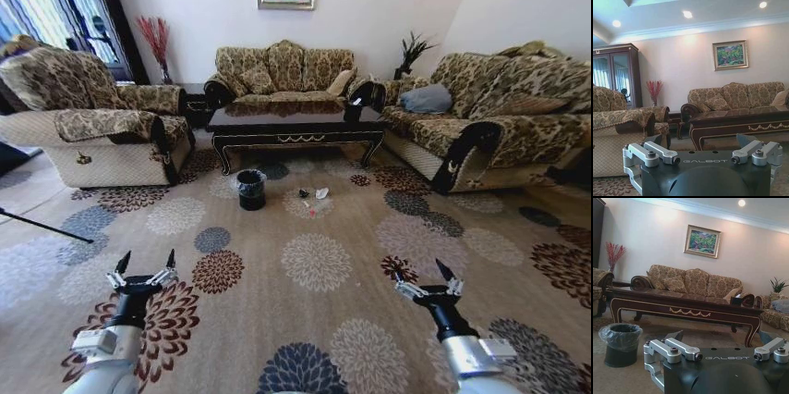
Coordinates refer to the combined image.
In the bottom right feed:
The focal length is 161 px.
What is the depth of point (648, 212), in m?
3.557
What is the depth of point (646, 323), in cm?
234.5
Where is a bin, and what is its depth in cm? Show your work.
Location: (621, 343)
Edges: (620, 323), (620, 367)
Size in the image = 367 − 323 = 44 px
Real size ≈ 34.3 cm
Depth = focal length × real size ÷ size in the image = 161 × 34.3 ÷ 44 = 125.5 cm
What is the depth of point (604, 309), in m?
2.334
